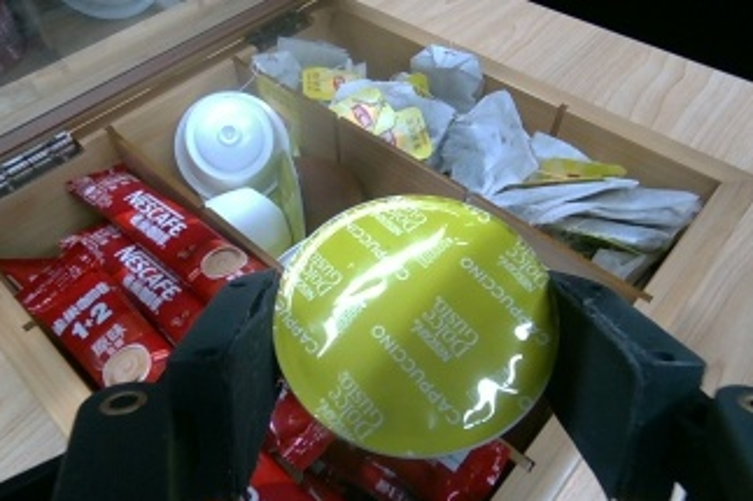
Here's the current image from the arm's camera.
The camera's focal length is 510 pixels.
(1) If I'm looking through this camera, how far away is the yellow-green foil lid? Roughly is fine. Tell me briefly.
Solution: Roughly 3 in from the viewpoint.
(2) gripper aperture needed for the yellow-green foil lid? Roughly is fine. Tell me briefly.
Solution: 2 in
